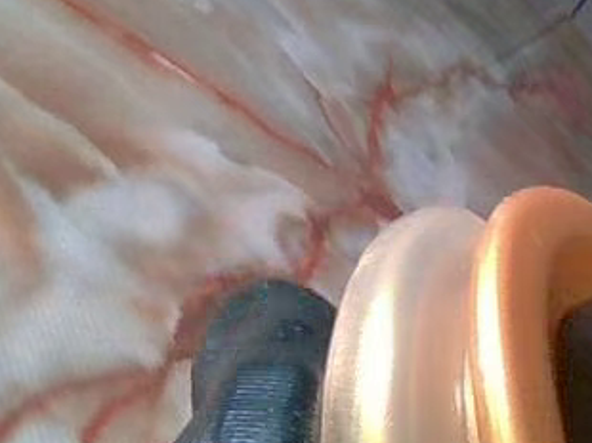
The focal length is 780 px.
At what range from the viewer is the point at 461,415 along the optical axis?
2.82 inches

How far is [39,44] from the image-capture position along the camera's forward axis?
0.193 meters

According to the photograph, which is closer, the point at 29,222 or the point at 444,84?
the point at 29,222

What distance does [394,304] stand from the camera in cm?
8.3

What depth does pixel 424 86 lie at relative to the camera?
13.80 inches

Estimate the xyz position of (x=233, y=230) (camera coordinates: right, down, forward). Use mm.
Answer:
(-15, 2, 195)

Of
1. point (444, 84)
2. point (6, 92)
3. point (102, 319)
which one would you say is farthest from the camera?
point (444, 84)

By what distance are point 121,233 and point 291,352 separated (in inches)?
3.78

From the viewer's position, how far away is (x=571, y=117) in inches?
19.15

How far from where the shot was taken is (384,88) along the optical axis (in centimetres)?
31.8

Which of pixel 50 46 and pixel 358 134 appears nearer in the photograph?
pixel 50 46

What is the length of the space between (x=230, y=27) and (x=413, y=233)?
18.5cm

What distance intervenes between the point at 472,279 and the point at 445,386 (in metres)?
0.017

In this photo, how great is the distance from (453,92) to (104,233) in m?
0.245

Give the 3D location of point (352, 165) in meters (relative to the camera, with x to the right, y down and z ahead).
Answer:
(0.019, -0.019, 0.259)

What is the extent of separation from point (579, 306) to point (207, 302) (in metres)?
0.094

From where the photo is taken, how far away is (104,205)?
0.172m

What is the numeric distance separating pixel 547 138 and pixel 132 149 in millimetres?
293

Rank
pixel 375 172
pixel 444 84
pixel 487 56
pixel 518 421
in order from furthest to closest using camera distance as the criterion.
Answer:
pixel 487 56 > pixel 444 84 > pixel 375 172 > pixel 518 421

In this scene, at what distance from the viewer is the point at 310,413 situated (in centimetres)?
7.3

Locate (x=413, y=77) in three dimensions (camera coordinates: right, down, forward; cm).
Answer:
(5.3, -6.5, 34.8)

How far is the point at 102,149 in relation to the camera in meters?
0.183

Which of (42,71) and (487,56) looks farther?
(487,56)
